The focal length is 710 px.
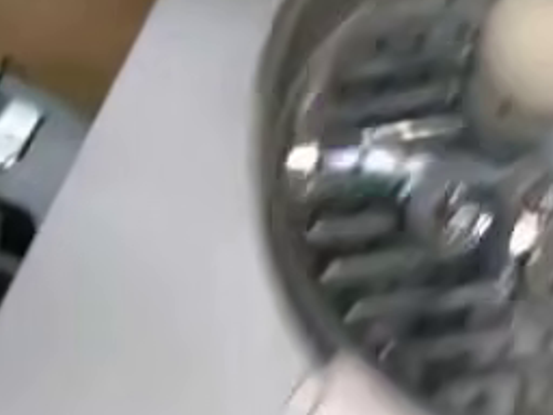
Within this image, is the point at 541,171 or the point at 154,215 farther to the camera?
the point at 154,215

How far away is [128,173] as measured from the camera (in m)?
0.55

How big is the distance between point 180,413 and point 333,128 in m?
0.23

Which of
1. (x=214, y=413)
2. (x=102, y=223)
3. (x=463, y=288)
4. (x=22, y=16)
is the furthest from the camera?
(x=22, y=16)

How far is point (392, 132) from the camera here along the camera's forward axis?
0.39m

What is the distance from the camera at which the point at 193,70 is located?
580 mm

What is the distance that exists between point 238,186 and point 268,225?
0.24m

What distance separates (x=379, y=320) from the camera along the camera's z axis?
357 mm

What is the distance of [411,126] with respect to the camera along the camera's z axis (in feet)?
1.29

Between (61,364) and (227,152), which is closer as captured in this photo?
(61,364)

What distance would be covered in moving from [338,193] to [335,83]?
0.07m

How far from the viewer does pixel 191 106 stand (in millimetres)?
568

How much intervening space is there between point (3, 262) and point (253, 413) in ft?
2.19

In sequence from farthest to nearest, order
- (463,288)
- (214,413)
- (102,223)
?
(102,223)
(214,413)
(463,288)

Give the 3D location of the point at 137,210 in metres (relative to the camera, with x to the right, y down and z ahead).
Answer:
(-0.099, 0.004, 0.538)

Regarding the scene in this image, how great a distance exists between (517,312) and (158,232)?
276 millimetres

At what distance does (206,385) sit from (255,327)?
0.05 metres

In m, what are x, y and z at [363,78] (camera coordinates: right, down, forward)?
(0.050, -0.071, 0.404)

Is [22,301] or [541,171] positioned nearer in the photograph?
[541,171]

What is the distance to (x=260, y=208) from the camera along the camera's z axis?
1.017 ft

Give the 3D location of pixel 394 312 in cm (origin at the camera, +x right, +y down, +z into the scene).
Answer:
(6.1, 5.4, 35.8)

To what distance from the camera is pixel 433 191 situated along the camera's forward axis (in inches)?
14.91

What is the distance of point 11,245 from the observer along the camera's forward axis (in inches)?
41.35
